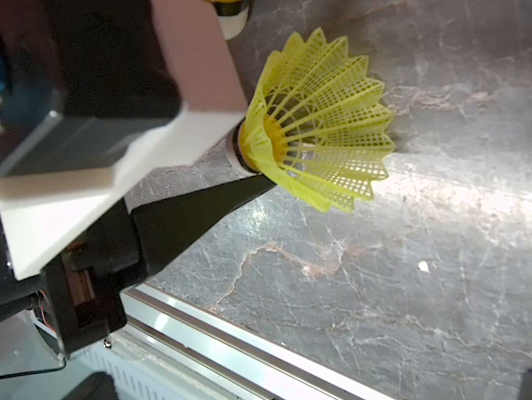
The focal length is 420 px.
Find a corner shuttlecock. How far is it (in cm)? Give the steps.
Location: (314, 140)
Opposite edges: (259, 80), (385, 155)
Apparent size = √((385 − 259)² + (155 − 80)²) = 147 px
Actual size ≈ 6.2 cm
Depth = focal length × actual size / apparent size = 420 × 6.2 / 147 = 17.7 cm
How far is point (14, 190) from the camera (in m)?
0.078
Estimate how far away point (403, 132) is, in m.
0.180
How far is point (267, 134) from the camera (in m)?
0.170
